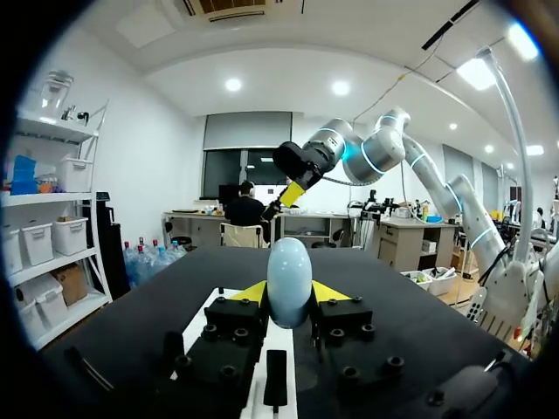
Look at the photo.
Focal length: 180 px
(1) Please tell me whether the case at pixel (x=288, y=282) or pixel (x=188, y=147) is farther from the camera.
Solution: pixel (x=188, y=147)
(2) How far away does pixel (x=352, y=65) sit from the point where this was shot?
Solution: roughly 4.7 feet
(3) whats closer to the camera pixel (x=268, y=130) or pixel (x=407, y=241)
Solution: pixel (x=407, y=241)
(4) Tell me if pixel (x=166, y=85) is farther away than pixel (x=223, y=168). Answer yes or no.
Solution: no
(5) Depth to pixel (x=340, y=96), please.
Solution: roughly 7.1 feet
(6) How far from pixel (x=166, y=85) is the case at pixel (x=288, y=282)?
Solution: roughly 9.3 feet
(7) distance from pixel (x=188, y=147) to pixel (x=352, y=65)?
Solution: roughly 9.2 feet
